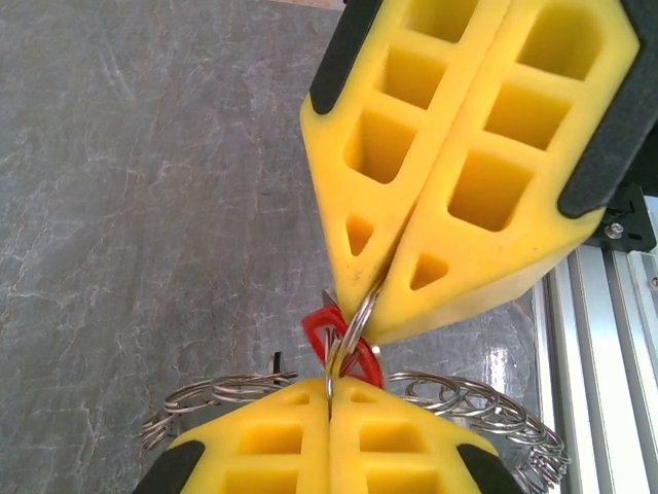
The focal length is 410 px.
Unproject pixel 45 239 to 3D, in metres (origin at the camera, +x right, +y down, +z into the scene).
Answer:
(-0.228, -0.007, 0.328)

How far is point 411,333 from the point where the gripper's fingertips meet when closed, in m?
0.030

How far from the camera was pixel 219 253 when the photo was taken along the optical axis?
1.064 ft

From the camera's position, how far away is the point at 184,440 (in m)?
0.065

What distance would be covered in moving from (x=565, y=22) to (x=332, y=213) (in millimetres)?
46

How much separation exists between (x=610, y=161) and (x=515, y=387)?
0.828 feet

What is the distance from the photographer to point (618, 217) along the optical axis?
34.7 cm

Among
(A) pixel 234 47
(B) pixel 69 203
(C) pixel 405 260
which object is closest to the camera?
(C) pixel 405 260

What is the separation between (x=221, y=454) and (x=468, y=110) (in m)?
0.065

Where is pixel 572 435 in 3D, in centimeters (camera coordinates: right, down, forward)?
(15.7, 11.9, 25.3)

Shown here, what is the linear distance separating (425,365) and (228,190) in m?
0.221

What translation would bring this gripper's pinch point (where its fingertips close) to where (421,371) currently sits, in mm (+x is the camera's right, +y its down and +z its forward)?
(65, 49, 180)

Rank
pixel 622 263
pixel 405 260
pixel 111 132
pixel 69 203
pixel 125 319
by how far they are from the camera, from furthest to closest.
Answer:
1. pixel 111 132
2. pixel 69 203
3. pixel 622 263
4. pixel 125 319
5. pixel 405 260

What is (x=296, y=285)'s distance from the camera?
30.9 cm

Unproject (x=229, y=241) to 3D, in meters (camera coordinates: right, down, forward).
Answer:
(-0.077, -0.005, 0.331)

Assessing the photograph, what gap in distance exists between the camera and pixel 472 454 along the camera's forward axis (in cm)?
6.1

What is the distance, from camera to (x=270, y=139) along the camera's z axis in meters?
0.405

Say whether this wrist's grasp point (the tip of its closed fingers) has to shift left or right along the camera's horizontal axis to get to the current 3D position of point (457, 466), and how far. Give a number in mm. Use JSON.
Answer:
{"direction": "right", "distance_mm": 18}

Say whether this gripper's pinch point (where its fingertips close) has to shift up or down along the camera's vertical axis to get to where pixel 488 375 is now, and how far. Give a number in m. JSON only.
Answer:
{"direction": "down", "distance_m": 0.051}

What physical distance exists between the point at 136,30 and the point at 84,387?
463 millimetres

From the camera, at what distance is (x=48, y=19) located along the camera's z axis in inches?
20.93

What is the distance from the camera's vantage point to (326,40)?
518mm

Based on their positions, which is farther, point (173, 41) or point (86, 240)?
point (173, 41)

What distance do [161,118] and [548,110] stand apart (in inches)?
16.80

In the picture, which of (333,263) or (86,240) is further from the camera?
(86,240)

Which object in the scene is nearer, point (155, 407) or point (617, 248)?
point (155, 407)

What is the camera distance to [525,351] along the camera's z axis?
0.927 ft
